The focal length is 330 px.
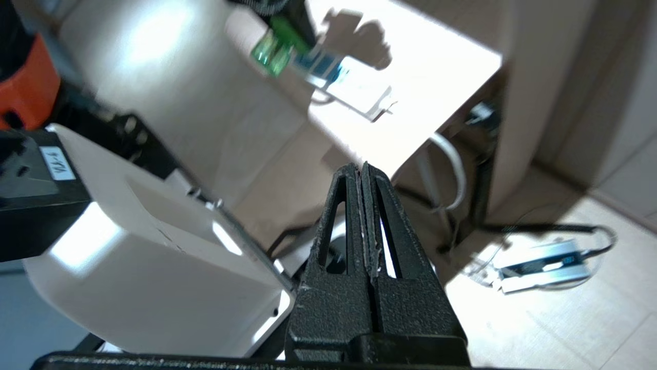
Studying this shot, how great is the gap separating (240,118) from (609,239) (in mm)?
1483

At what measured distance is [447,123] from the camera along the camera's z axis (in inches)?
16.69

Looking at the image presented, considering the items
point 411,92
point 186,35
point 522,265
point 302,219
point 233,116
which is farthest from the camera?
point 186,35

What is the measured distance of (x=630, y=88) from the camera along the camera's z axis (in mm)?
515

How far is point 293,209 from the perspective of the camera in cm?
132.3

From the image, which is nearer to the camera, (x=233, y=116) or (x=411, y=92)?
(x=411, y=92)

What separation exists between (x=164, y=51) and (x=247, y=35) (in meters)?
1.835

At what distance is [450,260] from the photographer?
103.5 centimetres

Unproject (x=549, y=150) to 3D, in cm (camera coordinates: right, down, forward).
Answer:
(53.6, -8.2, 79.8)

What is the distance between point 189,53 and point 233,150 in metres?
0.864

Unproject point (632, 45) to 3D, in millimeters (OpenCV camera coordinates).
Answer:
(431, -196, 466)

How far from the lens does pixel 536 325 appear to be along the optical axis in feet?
2.921

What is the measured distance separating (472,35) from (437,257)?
30.23 inches

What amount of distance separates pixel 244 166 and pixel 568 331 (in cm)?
128.9

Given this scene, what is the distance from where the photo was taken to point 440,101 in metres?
0.429

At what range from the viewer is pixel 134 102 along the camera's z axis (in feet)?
6.752

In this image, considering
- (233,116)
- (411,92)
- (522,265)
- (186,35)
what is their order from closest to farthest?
(411,92) < (522,265) < (233,116) < (186,35)

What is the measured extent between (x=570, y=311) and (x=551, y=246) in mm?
172

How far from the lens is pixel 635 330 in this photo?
2.657 feet

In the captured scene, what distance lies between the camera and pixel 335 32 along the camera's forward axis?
21.54 inches

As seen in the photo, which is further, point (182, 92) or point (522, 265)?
point (182, 92)

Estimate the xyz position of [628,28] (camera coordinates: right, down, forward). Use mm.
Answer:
(413, -215, 453)

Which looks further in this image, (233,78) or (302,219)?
(233,78)
